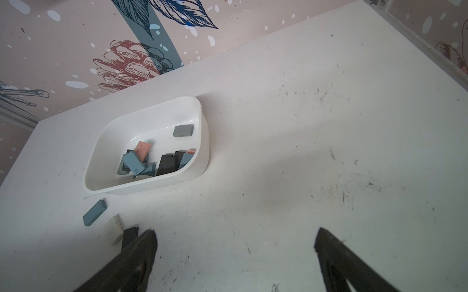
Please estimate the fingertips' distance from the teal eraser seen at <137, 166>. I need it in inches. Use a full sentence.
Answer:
The gap from the gripper tips to the teal eraser seen at <137, 166> is around 12.5 in.
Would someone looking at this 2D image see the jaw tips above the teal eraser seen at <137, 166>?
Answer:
No.
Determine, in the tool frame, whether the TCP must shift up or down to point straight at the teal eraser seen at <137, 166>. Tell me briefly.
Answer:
Go down.
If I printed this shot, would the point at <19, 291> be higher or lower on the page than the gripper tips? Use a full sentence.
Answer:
In the shot, the point at <19, 291> appears lower than the gripper tips.
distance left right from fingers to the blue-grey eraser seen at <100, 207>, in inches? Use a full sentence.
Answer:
The left/right displacement of the blue-grey eraser seen at <100, 207> relative to the tool tip is 11.1 in to the left.
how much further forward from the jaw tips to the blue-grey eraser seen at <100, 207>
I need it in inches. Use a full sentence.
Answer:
Counting only the direction the gripper points, the blue-grey eraser seen at <100, 207> is ahead of the jaw tips by 7.3 in.
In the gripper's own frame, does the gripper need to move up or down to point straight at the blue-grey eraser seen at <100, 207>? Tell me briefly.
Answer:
It's down in the gripper's frame.
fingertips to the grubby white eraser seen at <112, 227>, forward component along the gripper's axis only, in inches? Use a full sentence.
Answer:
Looking down the gripper's axis, the fingertips are behind the grubby white eraser seen at <112, 227> by 5.8 in.
